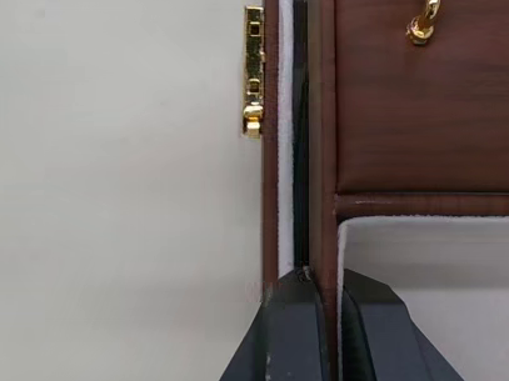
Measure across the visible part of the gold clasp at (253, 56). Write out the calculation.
True size ≈ 3.3 cm
Edge pixels: (252, 138), (255, 6)
Apparent size = √((255 - 252)² + (138 - 6)²) = 132 px
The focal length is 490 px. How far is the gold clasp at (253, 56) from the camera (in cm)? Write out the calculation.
Distance = focal length · true size / apparent size = 490 · 3.3 / 132 = 12.2 cm
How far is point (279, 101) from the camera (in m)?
0.107
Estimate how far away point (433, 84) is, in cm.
8.7
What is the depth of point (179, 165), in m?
0.180
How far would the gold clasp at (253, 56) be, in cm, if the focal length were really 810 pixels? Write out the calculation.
Distance = focal length · true size / apparent size = 810 · 3.3 / 132 = 20.2 cm
